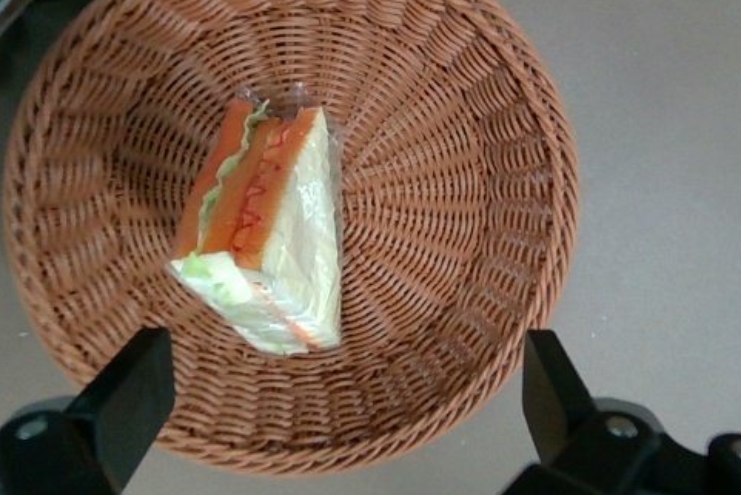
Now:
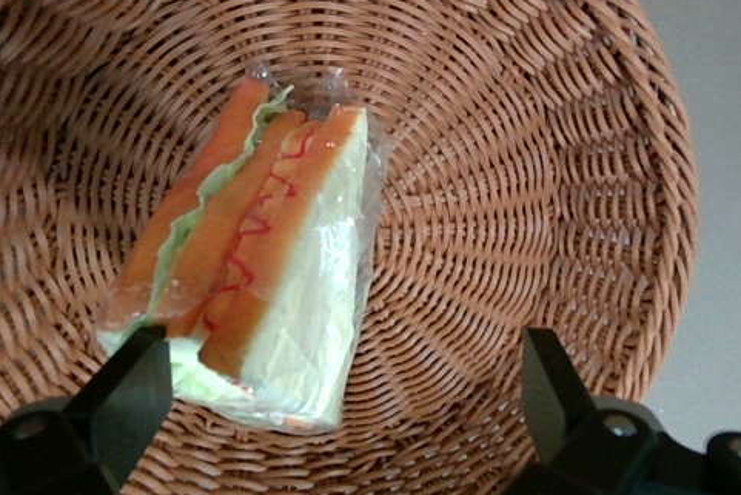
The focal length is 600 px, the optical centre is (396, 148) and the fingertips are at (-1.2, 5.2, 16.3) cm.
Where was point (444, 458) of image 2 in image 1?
[423, 364]
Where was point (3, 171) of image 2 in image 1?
[80, 184]
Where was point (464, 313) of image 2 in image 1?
[422, 252]
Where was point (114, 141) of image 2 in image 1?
[151, 155]
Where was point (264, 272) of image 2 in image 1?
[266, 213]
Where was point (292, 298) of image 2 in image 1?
[285, 228]
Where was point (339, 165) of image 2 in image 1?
[307, 147]
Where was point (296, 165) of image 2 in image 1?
[278, 151]
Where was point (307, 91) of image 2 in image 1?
[280, 102]
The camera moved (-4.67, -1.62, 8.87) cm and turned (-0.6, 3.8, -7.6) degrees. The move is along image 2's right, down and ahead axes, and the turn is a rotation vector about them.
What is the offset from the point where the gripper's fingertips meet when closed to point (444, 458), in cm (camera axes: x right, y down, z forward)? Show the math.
Match in image 1: (423, 364)
Lens distortion: small
Corrected for the turn = (423, 364) rotated by (0.6, -3.8, 7.6) degrees = (355, 356)
Shift in y = 356 - 458 = -102 px
Pixels from centre = 356 - 148 = 208 px
Depth = (focal length · move down - pixels from centre · move ahead) / shift = (600 · (-1.62) - 208 · 8.87) / (-102) = (-972 - 1844.96) / (-102) = -2816.96 / (-102) = 27.6 cm
Right of the camera = (x - centre x) · depth / focal length = (444 - 396) · 27.6 / 600 = 2.2 cm
Down from the camera = (y - centre y) · depth / focal length = (458 - 148) · 27.6 / 600 = 14.3 cm
From the fingertips = (right, down, depth) - fingertips = (2.2, 14.3, 27.6) - (-1.2, 5.2, 16.3) = (3.4, 9.1, 11.3) cm
Between the fingers? no
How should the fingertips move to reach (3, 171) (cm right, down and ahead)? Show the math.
Match in image 1: (80, 184)
Lens distortion: small
Corrected for the turn = (80, 184) rotated by (0.6, -3.8, 7.6) degrees = (26, 133)
Shift in y = 133 - 171 = -38 px
Pixels from centre = 133 - 148 = -15 px
Depth = (focal length · move down - pixels from centre · move ahead) / shift = (600 · (-1.62) - (-15) · 8.87) / (-38) = (-972 - (-133.05)) / (-38) = -838.95 / (-38) = 22.1 cm
Right of the camera = (x - centre x) · depth / focal length = (3 - 396) · 22.1 / 600 = -14.5 cm
Down from the camera = (y - centre y) · depth / focal length = (171 - 148) · 22.1 / 600 = 0.8 cm
From the fingertips = (right, down, depth) - fingertips = (-14.5, 0.8, 22.1) - (-1.2, 5.2, 16.3) = (-13.3, -4.4, 5.8) cm
Between the fingers? no
